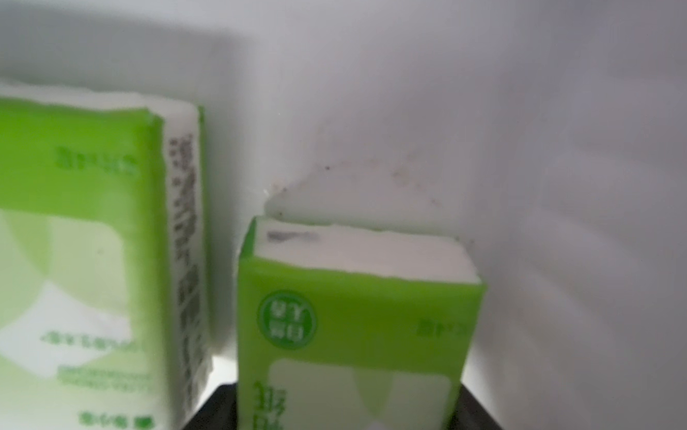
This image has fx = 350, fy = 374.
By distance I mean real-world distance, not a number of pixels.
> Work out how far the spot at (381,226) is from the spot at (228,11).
6.3 cm
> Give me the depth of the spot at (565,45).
8.2 cm
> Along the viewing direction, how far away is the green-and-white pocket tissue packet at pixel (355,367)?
7.6 cm
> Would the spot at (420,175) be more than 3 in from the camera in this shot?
yes
